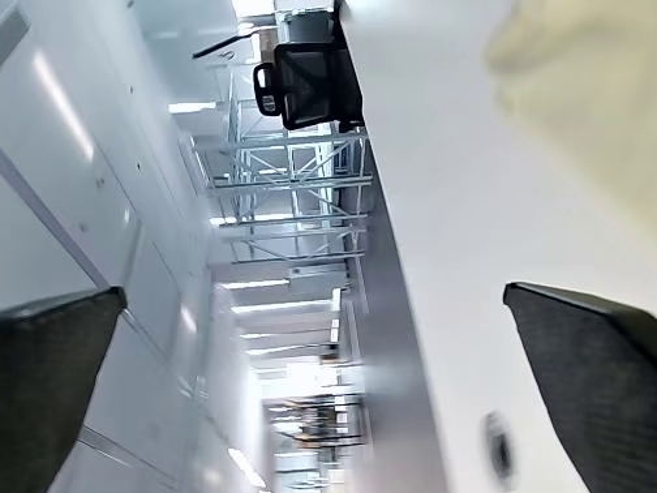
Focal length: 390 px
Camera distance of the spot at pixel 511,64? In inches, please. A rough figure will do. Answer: about 12in
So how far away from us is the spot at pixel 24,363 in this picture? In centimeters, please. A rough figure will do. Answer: about 7cm
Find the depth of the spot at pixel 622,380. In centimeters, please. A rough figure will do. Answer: about 6cm
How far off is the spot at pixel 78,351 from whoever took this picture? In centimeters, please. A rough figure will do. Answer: about 8cm
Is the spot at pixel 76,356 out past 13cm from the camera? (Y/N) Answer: N
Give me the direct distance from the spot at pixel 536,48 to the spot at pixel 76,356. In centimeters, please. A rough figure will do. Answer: about 32cm
